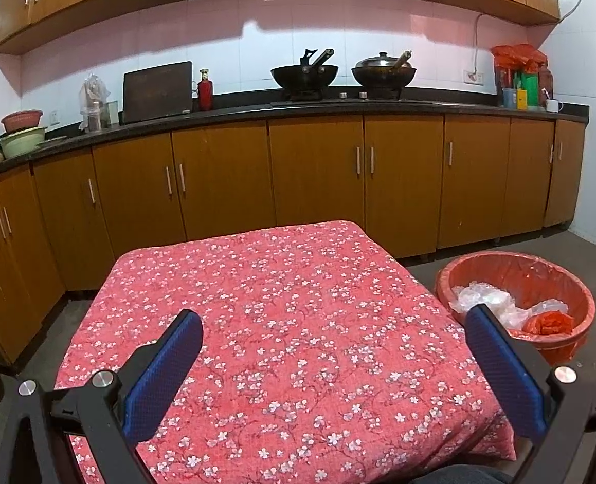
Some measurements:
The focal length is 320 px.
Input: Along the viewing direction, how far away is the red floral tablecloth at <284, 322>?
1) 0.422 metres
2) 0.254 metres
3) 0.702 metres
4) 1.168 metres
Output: 1
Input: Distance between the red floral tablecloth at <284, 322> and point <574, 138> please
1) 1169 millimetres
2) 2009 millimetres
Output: 2
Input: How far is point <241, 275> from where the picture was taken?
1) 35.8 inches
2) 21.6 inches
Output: 2
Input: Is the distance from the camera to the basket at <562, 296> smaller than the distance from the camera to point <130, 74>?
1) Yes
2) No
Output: 1
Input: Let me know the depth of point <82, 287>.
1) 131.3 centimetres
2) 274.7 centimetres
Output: 1
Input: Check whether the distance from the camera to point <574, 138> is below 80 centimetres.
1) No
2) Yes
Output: 1
